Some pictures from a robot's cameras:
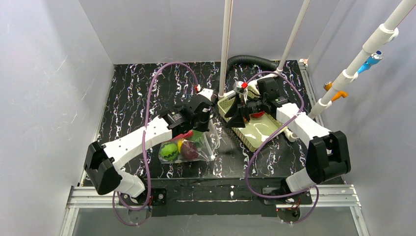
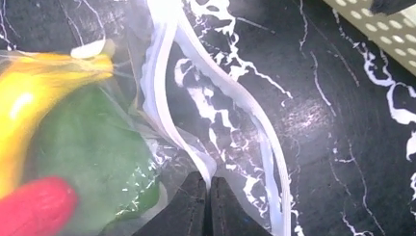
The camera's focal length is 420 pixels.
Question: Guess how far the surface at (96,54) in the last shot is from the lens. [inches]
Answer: 11.5 inches

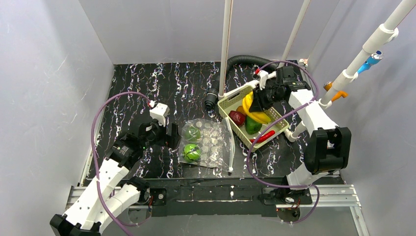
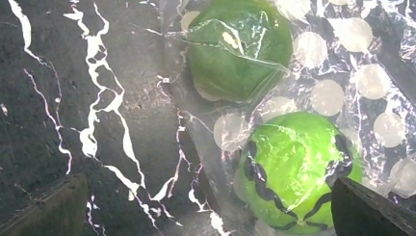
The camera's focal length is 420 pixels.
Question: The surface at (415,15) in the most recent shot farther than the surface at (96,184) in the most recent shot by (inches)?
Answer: 1.9 inches

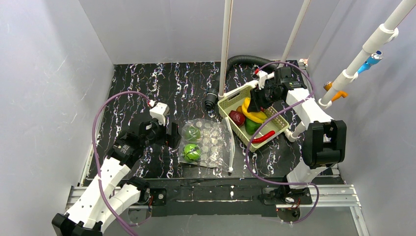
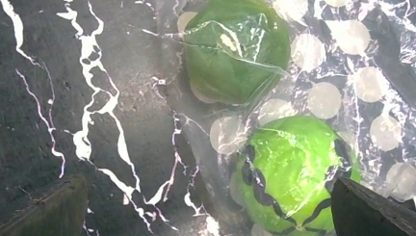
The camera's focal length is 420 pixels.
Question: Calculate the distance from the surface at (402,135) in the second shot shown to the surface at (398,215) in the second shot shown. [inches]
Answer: 2.7 inches

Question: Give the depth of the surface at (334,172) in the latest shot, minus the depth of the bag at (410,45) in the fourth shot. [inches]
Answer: -4.2 inches

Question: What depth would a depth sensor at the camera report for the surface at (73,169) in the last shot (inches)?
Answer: 11.6 inches

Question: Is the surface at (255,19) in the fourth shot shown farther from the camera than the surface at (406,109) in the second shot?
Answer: No

